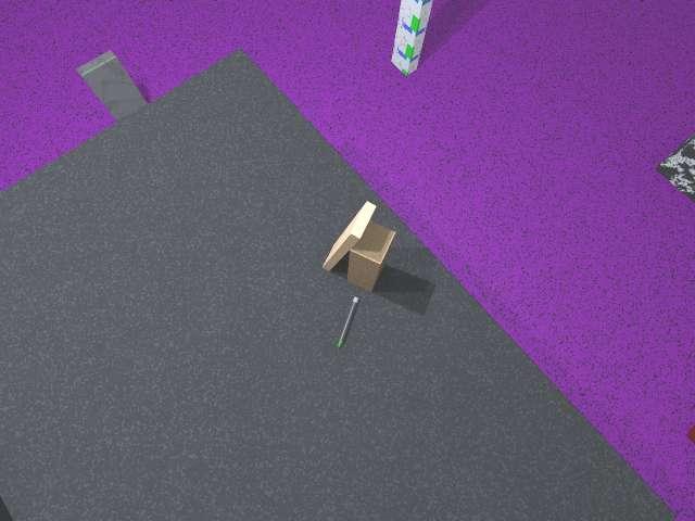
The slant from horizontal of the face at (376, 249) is 0 degrees.
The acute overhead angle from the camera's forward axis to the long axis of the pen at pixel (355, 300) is 16 degrees.
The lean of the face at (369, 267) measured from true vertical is 0 degrees.
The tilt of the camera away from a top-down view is 18 degrees.
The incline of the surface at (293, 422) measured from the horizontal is 0 degrees.
